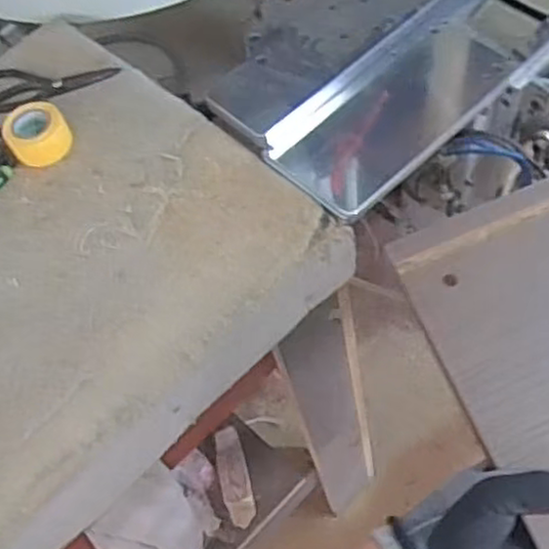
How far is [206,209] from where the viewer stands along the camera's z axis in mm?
761

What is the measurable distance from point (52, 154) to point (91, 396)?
0.983ft

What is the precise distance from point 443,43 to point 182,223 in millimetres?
697

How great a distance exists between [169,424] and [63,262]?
205 mm

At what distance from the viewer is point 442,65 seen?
4.090 ft

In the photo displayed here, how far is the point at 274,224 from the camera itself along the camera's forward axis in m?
0.74

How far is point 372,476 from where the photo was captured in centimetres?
148.1

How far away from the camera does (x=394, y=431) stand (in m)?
1.50

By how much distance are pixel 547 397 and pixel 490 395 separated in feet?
0.13

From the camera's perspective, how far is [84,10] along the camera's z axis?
102.9 cm

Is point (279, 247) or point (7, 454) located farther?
point (279, 247)

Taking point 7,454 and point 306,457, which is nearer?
point 7,454

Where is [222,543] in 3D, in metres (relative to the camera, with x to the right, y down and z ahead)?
(-0.087, 0.455, 1.167)

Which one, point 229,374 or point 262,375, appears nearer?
point 229,374

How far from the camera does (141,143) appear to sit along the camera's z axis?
810mm

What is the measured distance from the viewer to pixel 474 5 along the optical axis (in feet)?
2.87

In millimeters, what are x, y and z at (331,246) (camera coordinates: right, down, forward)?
(60, -27, 729)

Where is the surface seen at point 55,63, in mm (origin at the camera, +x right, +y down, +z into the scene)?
(-263, -253, 899)

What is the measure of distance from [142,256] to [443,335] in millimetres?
358

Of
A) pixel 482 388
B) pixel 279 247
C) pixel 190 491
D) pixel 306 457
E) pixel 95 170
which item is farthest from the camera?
pixel 306 457

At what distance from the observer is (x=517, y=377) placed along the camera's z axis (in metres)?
0.48

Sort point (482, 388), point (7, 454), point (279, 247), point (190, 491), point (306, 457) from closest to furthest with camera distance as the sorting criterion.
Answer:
point (482, 388) < point (7, 454) < point (279, 247) < point (190, 491) < point (306, 457)
